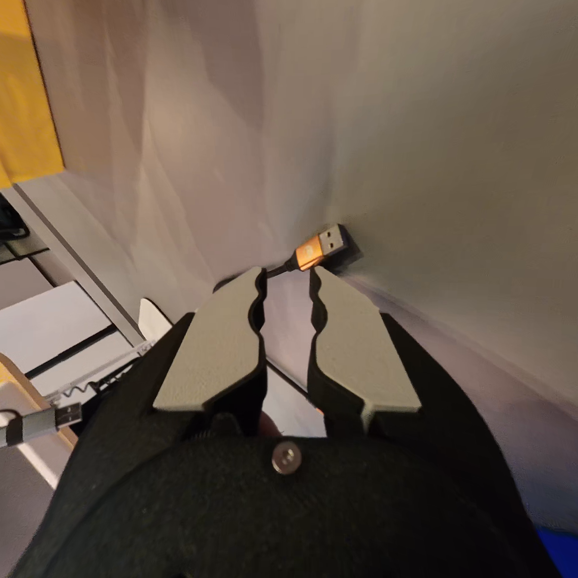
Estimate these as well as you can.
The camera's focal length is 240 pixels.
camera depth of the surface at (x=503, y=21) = 2.6 inches
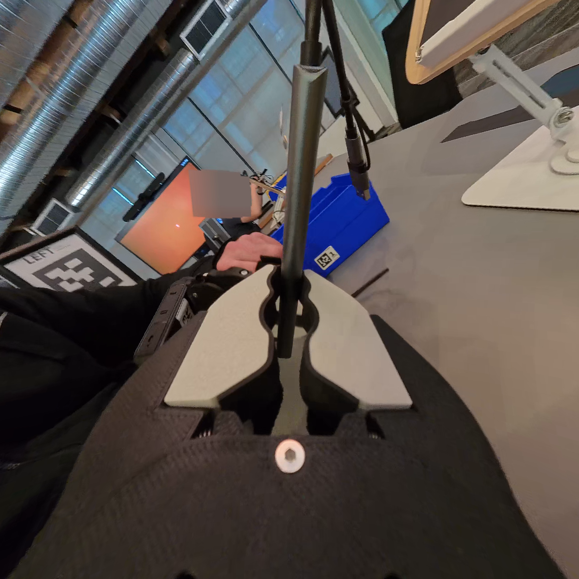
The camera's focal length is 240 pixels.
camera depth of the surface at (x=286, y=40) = 165.4 inches
